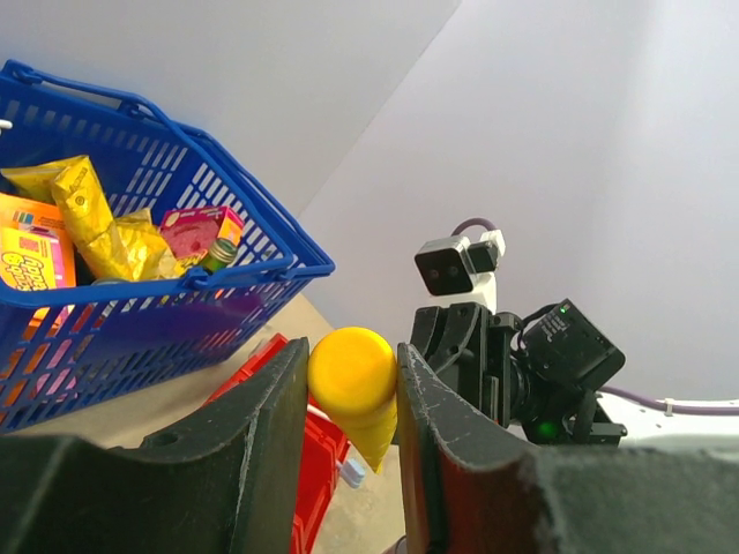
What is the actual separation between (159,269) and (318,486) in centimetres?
30.4

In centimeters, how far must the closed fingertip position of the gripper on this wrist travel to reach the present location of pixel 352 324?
81.1

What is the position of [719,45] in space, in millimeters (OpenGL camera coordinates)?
(539, 369, -701)

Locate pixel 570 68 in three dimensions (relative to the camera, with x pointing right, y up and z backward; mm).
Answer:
(341, 372, -783)

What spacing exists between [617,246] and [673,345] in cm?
18.6

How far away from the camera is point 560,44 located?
31.04 inches

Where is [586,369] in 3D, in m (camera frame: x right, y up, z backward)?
(0.165, -0.071, -0.354)

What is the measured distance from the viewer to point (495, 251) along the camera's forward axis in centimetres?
35.2

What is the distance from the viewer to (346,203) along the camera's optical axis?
955 mm

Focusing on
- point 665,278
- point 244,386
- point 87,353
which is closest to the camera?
point 244,386

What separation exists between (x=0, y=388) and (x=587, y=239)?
79.7 centimetres

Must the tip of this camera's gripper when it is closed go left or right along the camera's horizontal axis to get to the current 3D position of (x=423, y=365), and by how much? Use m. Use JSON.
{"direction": "right", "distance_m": 0.021}

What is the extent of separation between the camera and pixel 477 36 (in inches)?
33.25

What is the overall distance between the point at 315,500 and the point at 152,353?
22.9 cm

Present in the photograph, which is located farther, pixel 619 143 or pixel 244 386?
pixel 619 143

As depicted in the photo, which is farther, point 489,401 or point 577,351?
point 577,351

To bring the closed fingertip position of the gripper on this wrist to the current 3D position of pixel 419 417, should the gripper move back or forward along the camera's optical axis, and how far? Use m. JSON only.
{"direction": "back", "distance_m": 0.062}

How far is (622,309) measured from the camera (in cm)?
76.0

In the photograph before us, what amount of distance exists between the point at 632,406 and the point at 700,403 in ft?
0.23

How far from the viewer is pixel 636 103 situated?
0.74m

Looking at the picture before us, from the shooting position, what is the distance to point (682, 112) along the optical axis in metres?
0.72

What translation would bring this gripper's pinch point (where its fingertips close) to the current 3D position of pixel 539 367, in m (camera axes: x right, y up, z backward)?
(0.141, -0.047, -0.218)

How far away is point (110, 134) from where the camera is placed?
0.51 metres

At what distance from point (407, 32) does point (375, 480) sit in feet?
2.49

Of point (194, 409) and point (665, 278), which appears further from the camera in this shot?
point (665, 278)

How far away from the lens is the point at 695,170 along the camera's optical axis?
0.71 meters

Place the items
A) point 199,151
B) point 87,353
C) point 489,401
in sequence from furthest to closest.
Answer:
1. point 199,151
2. point 87,353
3. point 489,401
